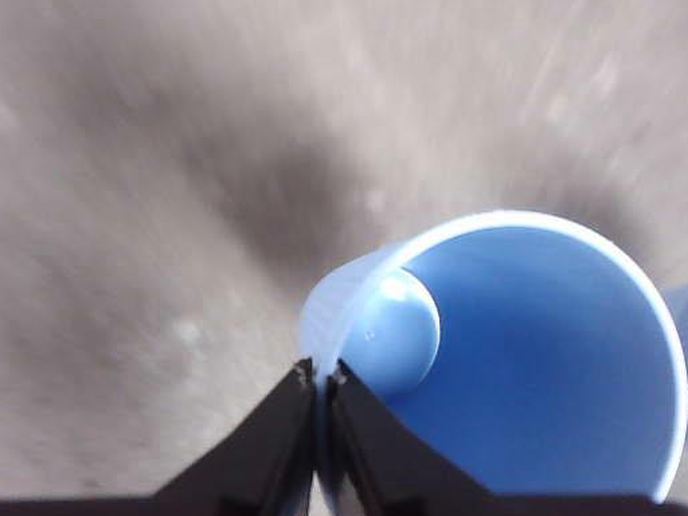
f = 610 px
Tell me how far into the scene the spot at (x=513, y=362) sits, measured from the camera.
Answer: The depth is 184 mm.
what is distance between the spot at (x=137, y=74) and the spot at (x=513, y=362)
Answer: Roughly 263 mm.
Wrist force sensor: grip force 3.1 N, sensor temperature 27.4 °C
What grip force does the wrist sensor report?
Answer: The wrist sensor reports a grip force of 3.1 N.
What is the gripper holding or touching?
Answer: The side of a cup
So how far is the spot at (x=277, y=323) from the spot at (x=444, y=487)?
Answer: About 248 mm.
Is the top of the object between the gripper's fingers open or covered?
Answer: Its top is open.
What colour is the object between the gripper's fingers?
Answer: Blue
